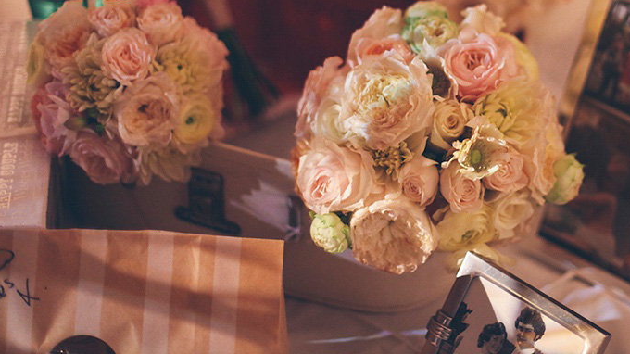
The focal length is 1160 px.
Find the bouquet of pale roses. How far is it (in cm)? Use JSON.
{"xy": [428, 140], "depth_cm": 81.6}
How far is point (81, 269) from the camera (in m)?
0.797
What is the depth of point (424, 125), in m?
0.795
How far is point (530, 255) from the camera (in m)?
1.005
